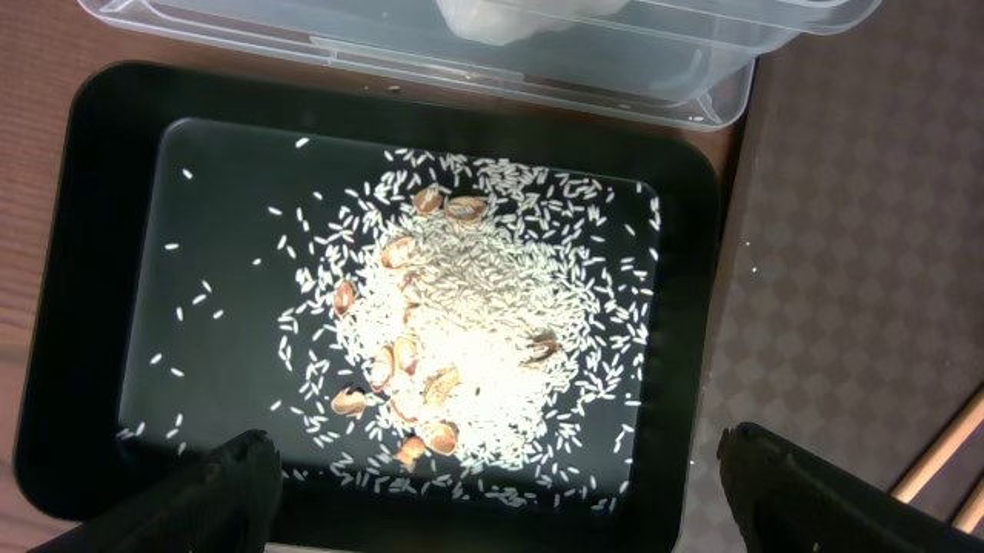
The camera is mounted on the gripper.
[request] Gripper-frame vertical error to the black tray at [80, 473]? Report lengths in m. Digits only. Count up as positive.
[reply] -0.10
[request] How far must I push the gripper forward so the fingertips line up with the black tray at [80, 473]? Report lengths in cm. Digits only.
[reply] 8
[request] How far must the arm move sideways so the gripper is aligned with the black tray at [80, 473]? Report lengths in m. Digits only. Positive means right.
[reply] -0.18
